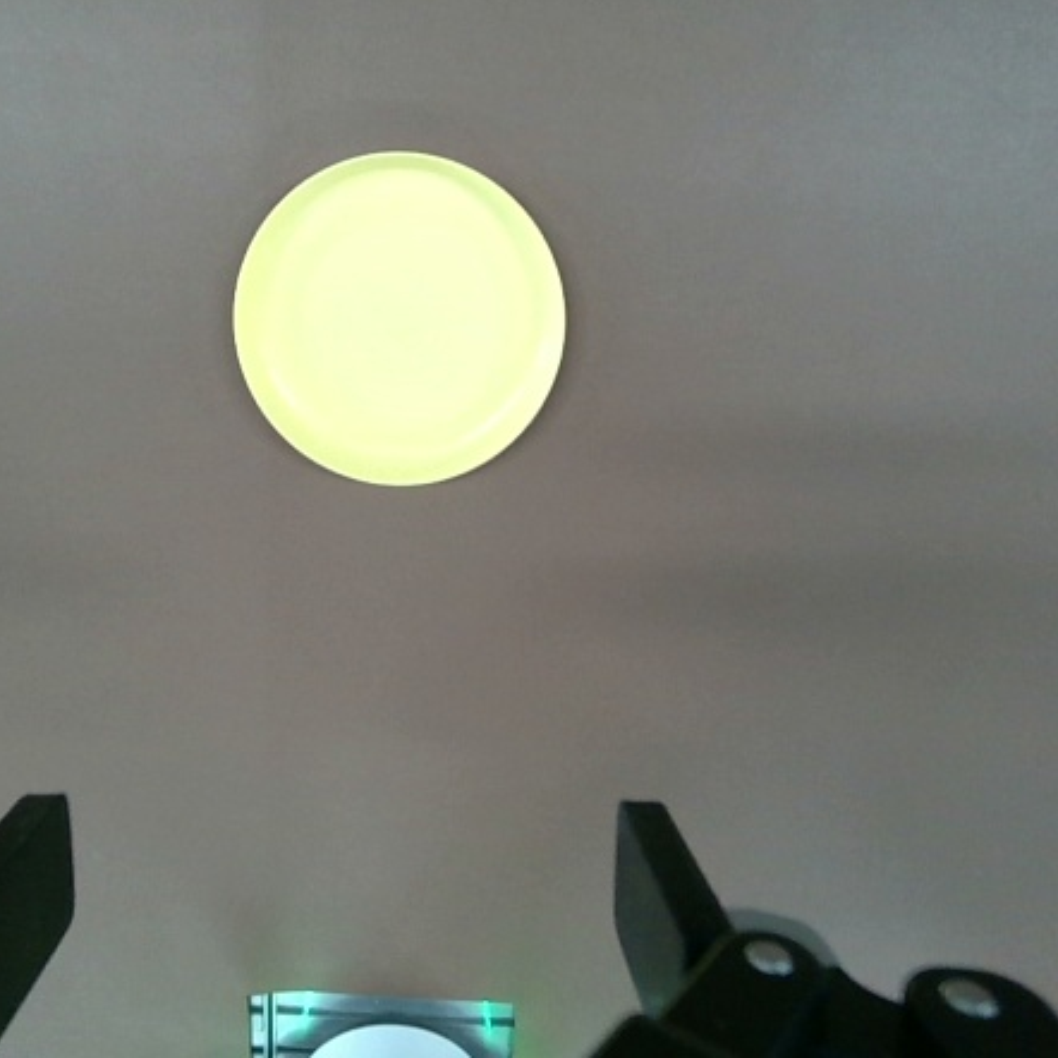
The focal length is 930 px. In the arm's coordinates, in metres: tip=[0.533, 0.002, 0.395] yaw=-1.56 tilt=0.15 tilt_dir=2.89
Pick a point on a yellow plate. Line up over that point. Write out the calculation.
Yellow plate: pixel (403, 317)
Where the gripper would land: (416, 414)
Gap right in the image ≈ -0.007 m
Gap up in the image ≈ 0.056 m
Image right, in the arm's axes = (cos(yaw), sin(yaw)) = (cos(-1.56), sin(-1.56)) = (0.011, -1.000)
Image up, in the arm's axes = (-sin(yaw), cos(yaw)) = (1.000, 0.011)
Move = gap right × image right + gap up × image up = -0.007 × (0.011, -1.000) + 0.056 × (1.000, 0.011) = (0.056, 0.008) m
Target = tip + move = (0.533, 0.002) + (0.056, 0.008) = (0.589, 0.010) m
Length of the move = √(0.056² + 0.008²) = 0.057 m
Lined up before moving (within 0.02 m)? 0.057 ≥ 0.02, so no
